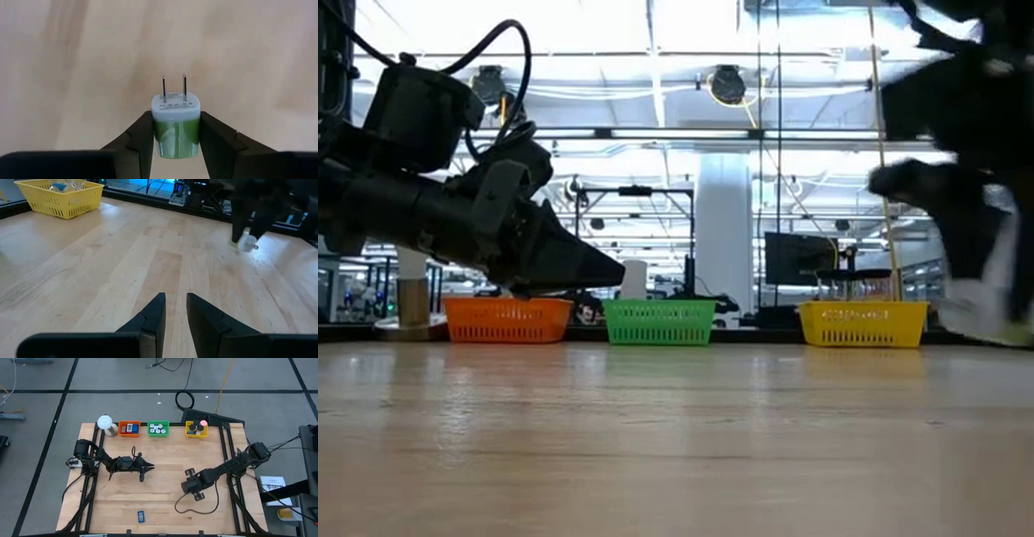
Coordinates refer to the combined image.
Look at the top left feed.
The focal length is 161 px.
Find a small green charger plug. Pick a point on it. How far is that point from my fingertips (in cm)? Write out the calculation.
Where the fingertips would meet: pixel (175, 117), depth ≈ 10.9 cm
Small green charger plug: pixel (176, 124), depth ≈ 8.8 cm
Ahead = object depth − fingertip depth = 8.8 − 10.9 = -2.1 cm
Right of the fingertips ≈ -0.1 cm
Down from the fingertips ≈ 0.0 cm
Distance = √(ahead² + right² + down²) = √((-2.1)² + (-0.1)² + 0.0²) = 2.1 cm
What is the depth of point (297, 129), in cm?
16.4
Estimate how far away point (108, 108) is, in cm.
13.8
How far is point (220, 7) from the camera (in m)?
0.132
